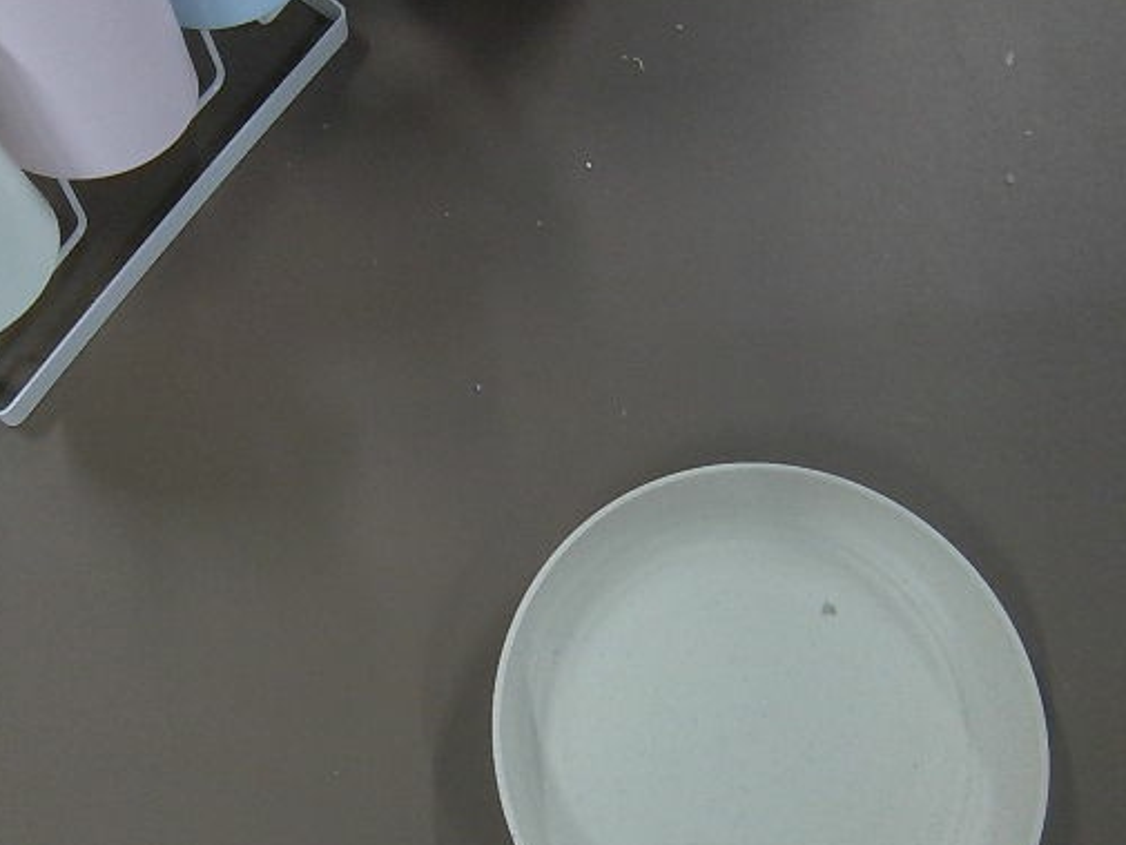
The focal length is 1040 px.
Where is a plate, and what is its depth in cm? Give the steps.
Position in the image: (772, 732)
Edge pixels: (493, 750), (1046, 750)
Size in the image = 1046 - 493 = 553 px
Actual size ~ 20.3 cm
Distance = focal length * actual size / size in the image = 1040 * 20.3 / 553 = 38.2 cm
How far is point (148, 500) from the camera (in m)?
0.41
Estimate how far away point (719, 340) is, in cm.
42.8
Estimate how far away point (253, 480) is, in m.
0.41
